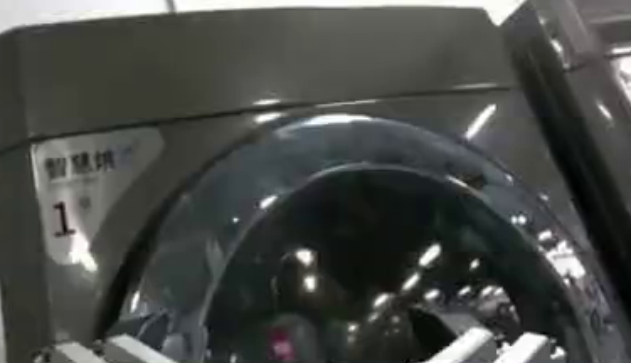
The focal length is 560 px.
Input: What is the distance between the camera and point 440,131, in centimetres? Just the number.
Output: 66.8
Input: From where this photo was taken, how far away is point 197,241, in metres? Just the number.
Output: 0.500
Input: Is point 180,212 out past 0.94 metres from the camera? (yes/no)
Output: No.
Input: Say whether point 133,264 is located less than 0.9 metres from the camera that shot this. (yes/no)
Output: Yes.
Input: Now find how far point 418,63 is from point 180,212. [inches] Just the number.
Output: 14.4
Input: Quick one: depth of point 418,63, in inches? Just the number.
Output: 27.8
